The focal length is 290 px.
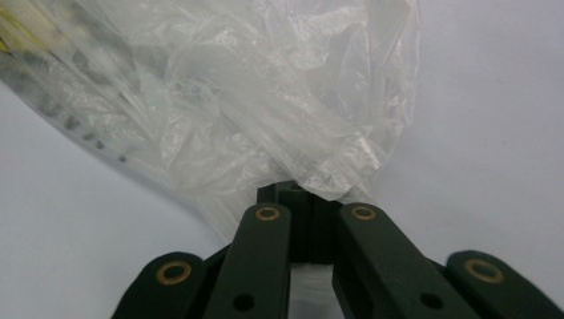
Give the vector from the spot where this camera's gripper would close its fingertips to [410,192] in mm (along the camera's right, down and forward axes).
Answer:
(49, 6, 16)

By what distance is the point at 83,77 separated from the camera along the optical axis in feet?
0.472

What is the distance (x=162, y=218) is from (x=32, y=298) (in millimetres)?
65

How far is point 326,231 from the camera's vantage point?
0.265 feet

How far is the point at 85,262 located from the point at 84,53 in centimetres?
10.3

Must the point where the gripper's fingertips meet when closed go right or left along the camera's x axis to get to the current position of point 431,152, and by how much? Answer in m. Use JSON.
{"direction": "right", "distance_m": 0.060}

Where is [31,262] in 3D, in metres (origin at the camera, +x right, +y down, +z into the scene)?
(-0.114, 0.047, 0.131)

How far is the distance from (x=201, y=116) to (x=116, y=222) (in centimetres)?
6.4

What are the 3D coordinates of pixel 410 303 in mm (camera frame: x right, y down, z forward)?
(22, 24, 48)

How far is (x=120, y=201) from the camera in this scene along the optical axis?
0.136 meters

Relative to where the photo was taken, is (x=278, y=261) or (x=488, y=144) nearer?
(x=278, y=261)

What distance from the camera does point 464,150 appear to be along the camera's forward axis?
13.0cm

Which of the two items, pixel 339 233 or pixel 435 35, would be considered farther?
pixel 435 35

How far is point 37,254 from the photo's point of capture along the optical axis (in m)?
0.132

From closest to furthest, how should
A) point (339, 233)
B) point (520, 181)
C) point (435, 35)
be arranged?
1. point (339, 233)
2. point (520, 181)
3. point (435, 35)

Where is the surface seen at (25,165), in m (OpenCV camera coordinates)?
(-0.131, 0.003, 0.147)

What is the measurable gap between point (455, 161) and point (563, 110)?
2.04 inches

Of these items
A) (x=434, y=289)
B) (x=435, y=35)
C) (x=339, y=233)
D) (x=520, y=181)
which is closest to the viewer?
(x=434, y=289)

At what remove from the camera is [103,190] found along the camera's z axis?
0.139 metres

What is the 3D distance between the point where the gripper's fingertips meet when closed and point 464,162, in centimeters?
7.6

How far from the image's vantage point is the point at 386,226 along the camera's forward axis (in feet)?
0.226

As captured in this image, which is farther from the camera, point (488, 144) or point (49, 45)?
point (49, 45)

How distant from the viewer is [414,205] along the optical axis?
0.416 feet

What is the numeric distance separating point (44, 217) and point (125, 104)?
2.65 inches

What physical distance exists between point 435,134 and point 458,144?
0.010 m

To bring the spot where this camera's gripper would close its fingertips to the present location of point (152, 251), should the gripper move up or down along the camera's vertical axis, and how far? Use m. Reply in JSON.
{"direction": "down", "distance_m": 0.032}

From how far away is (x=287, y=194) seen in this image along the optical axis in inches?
3.20
